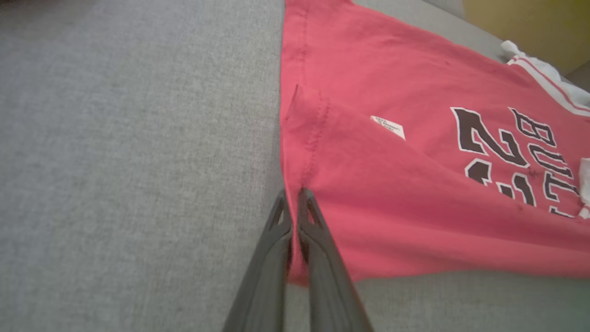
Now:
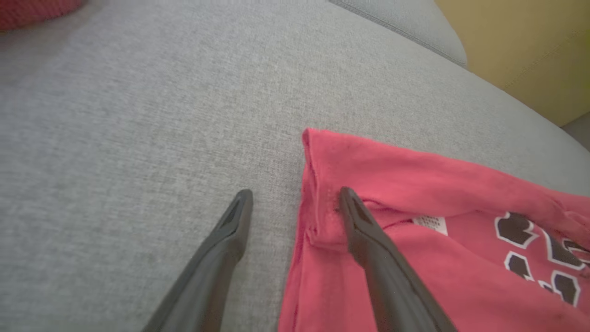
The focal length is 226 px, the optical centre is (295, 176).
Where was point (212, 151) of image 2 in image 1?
[218, 65]
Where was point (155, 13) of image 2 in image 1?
out of view
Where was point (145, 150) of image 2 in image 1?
[170, 64]
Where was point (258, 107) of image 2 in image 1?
[252, 36]
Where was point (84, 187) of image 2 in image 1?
[131, 86]
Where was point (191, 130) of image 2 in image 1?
[201, 52]
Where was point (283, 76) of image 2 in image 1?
[272, 14]
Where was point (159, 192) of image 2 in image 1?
[182, 90]
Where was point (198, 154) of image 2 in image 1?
[207, 67]
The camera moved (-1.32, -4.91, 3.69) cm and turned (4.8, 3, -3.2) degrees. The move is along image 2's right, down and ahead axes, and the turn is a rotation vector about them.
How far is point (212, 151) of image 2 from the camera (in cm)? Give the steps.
Same point in image 1: (218, 65)
Lens distortion: small
Without the rotation = (218, 65) rotated by (-4.8, -3, 3.2) degrees = (213, 82)
Parallax in y = 82 − 151 = -69 px
Pixels from centre = 82 − 176 = -94 px
Depth = (focal length × move down − pixels from centre × move ahead) ÷ parallax = (226 × (-4.91) − (-94) × 3.69) ÷ (-69) = (-1109.66 − (-346.86)) ÷ (-69) = -762.8 ÷ (-69) = 11.1 cm
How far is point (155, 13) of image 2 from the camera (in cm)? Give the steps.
Same point in image 1: out of view, so can't triangulate
Depth by eye ≈ 14.1 cm
